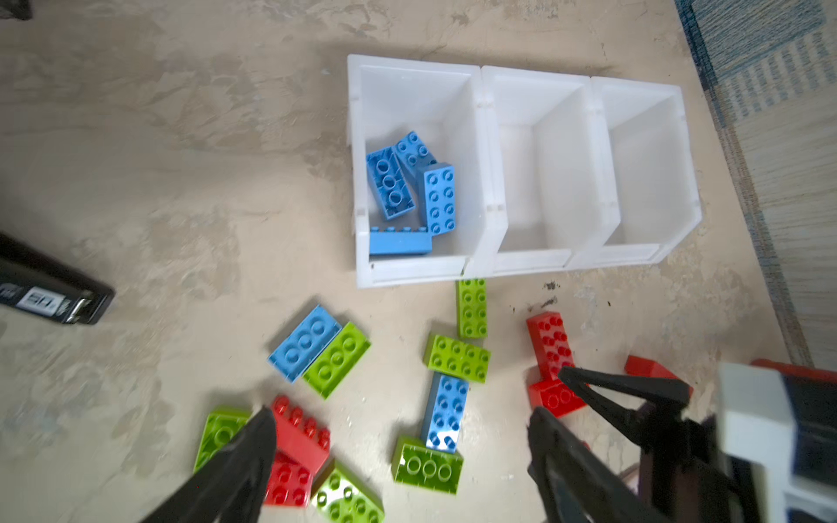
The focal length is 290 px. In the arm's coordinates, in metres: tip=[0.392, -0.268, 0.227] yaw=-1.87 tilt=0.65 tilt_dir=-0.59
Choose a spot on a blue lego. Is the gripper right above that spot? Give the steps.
Blue lego: at (388, 242)
Where the gripper would land: (355, 340)
Gap right in the picture ≈ 0.026 m
Gap up in the picture ≈ 0.086 m
Picture right, in the arm's axes = (cos(yaw), sin(yaw)) = (cos(-1.87), sin(-1.87)) = (-0.295, -0.956)
Picture up, in the arm's axes = (-sin(yaw), cos(yaw)) = (0.956, -0.295)
Move = gap right × picture right + gap up × picture up = 0.026 × (-0.295, -0.956) + 0.086 × (0.956, -0.295) = (0.075, -0.050) m
Goal = tip + move = (0.392, -0.268) + (0.075, -0.050) = (0.467, -0.318) m
Length of the move = √(0.075² + (-0.050)²) = 0.090 m
Lined up (within 0.02 m)? 0.090 ≥ 0.02, so no
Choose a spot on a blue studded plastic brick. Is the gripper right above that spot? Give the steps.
Blue studded plastic brick: at (297, 351)
Where the gripper would land: (355, 340)
Gap right in the picture ≈ -0.053 m
Gap up in the picture ≈ -0.007 m
Picture right, in the arm's axes = (cos(yaw), sin(yaw)) = (cos(-1.87), sin(-1.87)) = (-0.295, -0.956)
Picture up, in the arm's axes = (-sin(yaw), cos(yaw)) = (0.956, -0.295)
Move = gap right × picture right + gap up × picture up = -0.053 × (-0.295, -0.956) + (-0.007) × (0.956, -0.295) = (0.009, 0.053) m
Goal = tip + move = (0.392, -0.268) + (0.009, 0.053) = (0.401, -0.215) m
Length of the move = √(0.009² + 0.053²) = 0.054 m
Lined up (within 0.02 m)? 0.054 ≥ 0.02, so no
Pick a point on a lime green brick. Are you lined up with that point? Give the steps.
Lime green brick: at (423, 467)
Where the gripper would land: (355, 340)
Gap right in the picture ≈ 0.065 m
Gap up in the picture ≈ -0.111 m
Picture right, in the arm's axes = (cos(yaw), sin(yaw)) = (cos(-1.87), sin(-1.87)) = (-0.295, -0.956)
Picture up, in the arm's axes = (-sin(yaw), cos(yaw)) = (0.956, -0.295)
Move = gap right × picture right + gap up × picture up = 0.065 × (-0.295, -0.956) + (-0.111) × (0.956, -0.295) = (-0.125, -0.029) m
Goal = tip + move = (0.392, -0.268) + (-0.125, -0.029) = (0.267, -0.297) m
Length of the move = √((-0.125)² + (-0.029)²) = 0.128 m
Lined up (within 0.02 m)? 0.128 ≥ 0.02, so no
